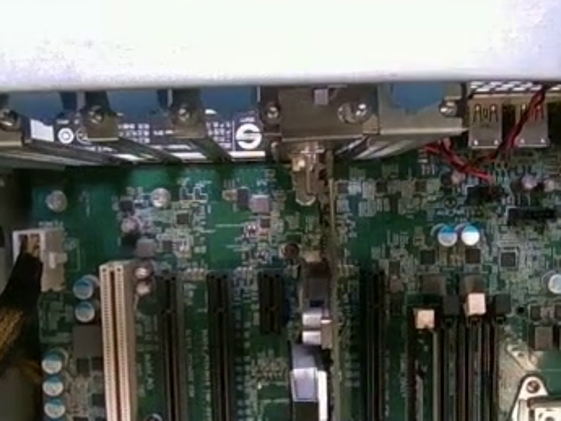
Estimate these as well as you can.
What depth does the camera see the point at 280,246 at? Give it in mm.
~260 mm
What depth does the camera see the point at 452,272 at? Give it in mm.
~261 mm
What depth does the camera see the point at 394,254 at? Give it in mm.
~261 mm
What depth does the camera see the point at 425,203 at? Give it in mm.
~261 mm
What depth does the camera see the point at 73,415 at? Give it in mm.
~258 mm
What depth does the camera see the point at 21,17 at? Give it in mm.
~106 mm
